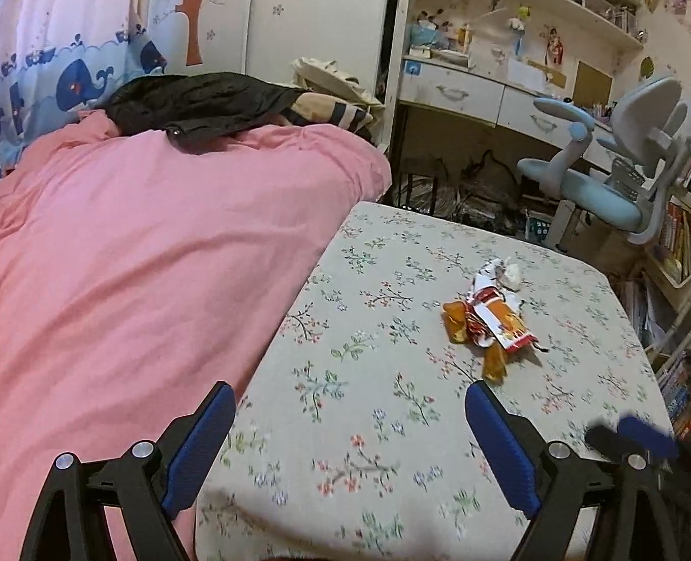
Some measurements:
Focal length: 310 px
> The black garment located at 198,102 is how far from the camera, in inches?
27.4in.
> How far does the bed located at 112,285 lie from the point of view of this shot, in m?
0.217m.
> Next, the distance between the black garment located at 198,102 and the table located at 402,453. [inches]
35.9in.
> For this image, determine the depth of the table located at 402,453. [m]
0.199m.
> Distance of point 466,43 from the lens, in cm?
122.7cm.
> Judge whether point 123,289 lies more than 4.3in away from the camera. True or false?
True.
